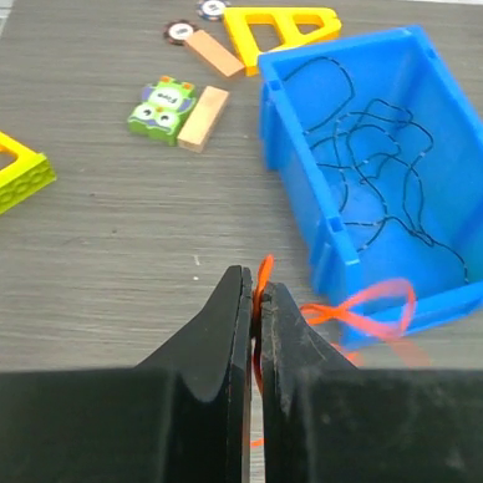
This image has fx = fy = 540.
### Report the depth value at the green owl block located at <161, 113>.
53.1cm

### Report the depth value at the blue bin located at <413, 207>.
50.8cm

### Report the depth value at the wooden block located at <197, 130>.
52.7cm

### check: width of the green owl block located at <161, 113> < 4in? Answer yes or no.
yes

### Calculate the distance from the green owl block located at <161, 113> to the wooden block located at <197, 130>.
4.0cm

